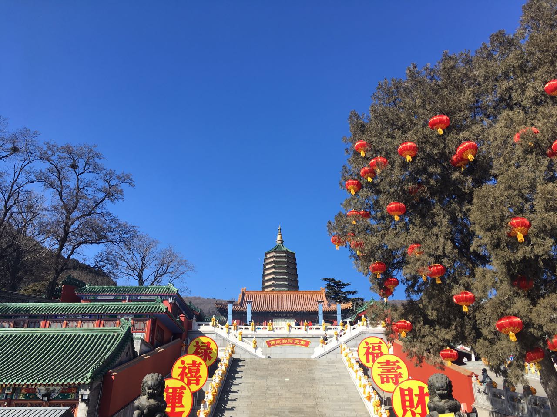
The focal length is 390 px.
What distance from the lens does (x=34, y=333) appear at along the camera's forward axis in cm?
1213

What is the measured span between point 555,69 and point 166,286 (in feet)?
59.0

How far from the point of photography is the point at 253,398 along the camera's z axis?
14.1 m

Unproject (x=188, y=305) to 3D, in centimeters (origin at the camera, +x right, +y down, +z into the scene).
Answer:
(-545, 587, 2336)

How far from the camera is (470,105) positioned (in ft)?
37.8

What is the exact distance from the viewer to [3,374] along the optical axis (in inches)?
402

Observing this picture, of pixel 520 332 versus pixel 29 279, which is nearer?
pixel 520 332

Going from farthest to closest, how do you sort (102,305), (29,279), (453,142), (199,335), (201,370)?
(29,279)
(199,335)
(102,305)
(201,370)
(453,142)

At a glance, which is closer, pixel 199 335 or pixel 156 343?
pixel 156 343

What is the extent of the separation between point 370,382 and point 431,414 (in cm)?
1124

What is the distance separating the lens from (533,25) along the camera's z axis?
1092cm

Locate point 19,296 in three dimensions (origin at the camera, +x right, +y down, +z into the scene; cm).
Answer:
(-1286, 440, 1925)

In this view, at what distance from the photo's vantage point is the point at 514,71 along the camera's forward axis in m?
10.8

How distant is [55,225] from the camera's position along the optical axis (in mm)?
24203

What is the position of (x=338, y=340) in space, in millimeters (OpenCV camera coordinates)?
(3096, 6807, 19891)

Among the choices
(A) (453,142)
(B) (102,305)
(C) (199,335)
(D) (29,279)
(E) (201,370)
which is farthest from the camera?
(D) (29,279)

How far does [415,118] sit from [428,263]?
14.8 feet

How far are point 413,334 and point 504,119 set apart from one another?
6445 mm

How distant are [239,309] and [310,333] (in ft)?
30.1

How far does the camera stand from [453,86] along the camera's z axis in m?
12.4

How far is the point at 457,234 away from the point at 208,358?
11544mm

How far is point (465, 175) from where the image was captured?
35.2 ft

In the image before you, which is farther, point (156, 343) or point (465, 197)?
point (156, 343)
